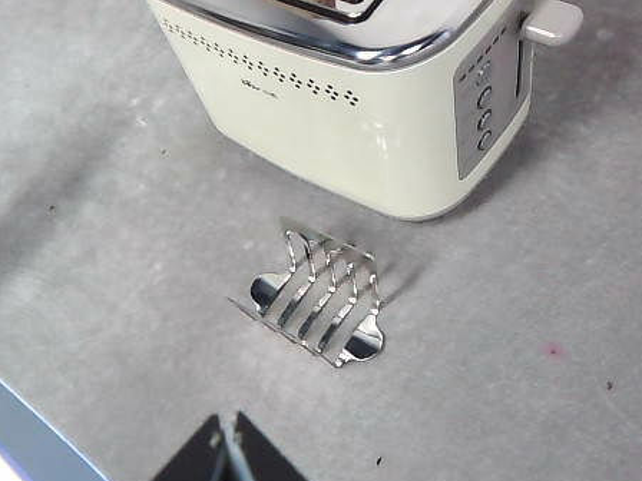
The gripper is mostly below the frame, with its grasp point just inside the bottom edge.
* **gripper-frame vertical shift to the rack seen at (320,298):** down: 10.0 cm
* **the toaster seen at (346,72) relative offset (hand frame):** right: 6.4 cm; up: 6.3 cm; forward: 27.2 cm
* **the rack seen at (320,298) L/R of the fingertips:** right
